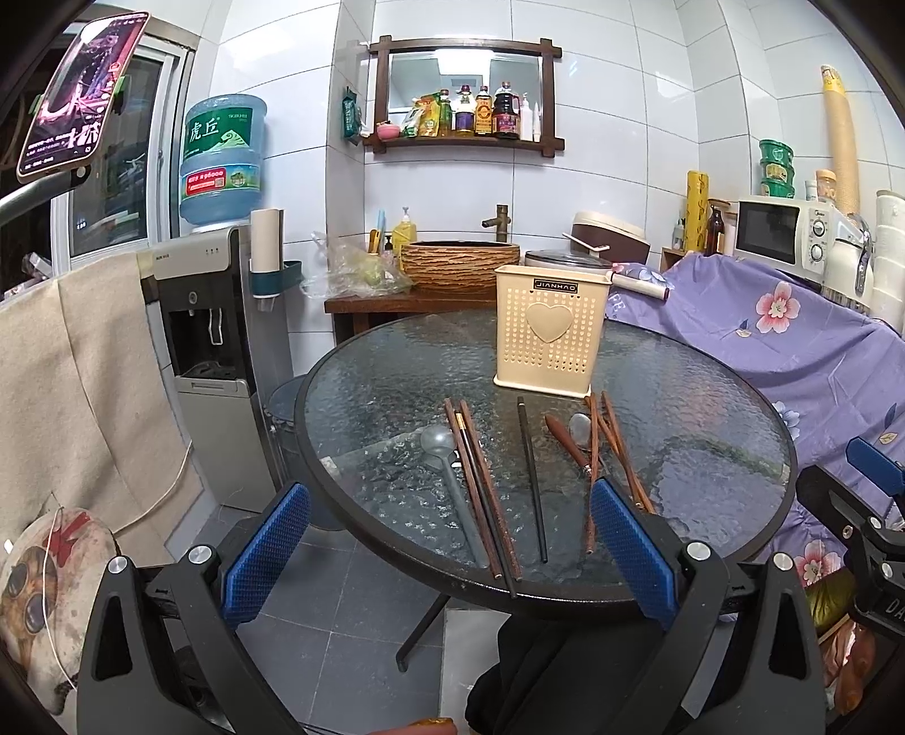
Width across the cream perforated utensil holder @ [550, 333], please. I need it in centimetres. 13.2 cm
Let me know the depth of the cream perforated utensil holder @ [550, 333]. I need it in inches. 16.4 in
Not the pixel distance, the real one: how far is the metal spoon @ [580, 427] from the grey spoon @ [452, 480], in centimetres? 15.4 cm
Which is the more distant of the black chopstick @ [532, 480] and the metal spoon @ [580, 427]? the metal spoon
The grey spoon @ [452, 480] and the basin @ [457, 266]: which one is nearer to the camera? the grey spoon
